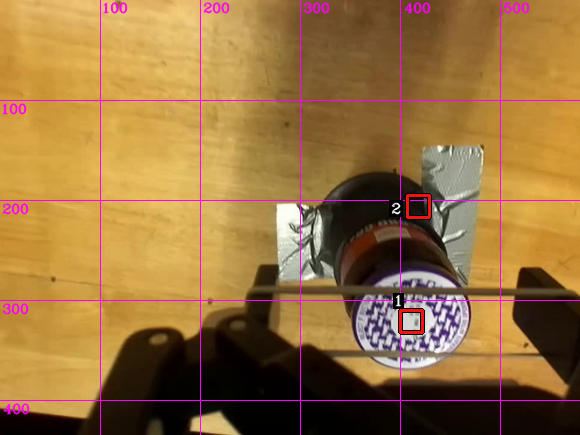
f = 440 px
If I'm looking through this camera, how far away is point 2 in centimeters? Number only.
33.3
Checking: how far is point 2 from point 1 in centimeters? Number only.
12.2
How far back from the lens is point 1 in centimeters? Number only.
23.4
